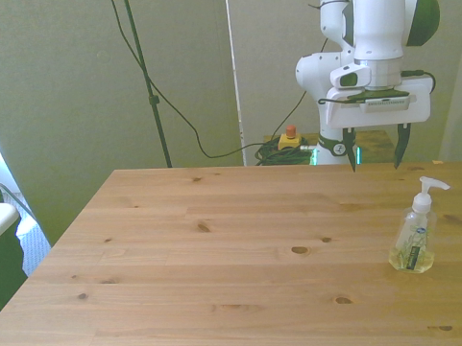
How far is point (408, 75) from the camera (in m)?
0.693
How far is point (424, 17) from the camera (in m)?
0.688
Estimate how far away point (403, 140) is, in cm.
74.5
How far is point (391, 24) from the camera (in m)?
0.620
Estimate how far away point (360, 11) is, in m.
0.629
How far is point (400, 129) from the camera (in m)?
0.735
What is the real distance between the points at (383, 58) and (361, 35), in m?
0.054
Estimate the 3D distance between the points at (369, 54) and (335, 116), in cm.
12.4
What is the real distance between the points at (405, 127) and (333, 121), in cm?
14.2
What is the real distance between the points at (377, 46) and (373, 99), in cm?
9.7
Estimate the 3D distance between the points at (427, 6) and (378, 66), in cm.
15.8
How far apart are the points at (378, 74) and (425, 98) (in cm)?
11.2
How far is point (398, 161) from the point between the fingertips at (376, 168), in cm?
4.6
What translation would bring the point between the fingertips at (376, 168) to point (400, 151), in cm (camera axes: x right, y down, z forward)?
4.1, -3.1, -2.8
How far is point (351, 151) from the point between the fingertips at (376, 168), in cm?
7.0
